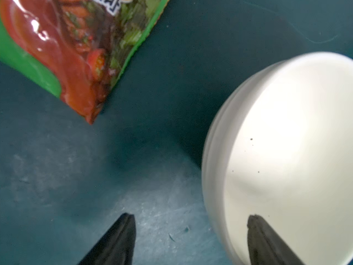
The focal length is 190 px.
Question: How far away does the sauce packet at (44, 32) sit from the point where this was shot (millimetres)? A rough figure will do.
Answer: about 75 mm

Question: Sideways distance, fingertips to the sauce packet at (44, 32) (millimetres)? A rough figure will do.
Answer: 60 mm left

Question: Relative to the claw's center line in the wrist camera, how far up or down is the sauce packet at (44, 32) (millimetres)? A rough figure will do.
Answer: 84 mm up

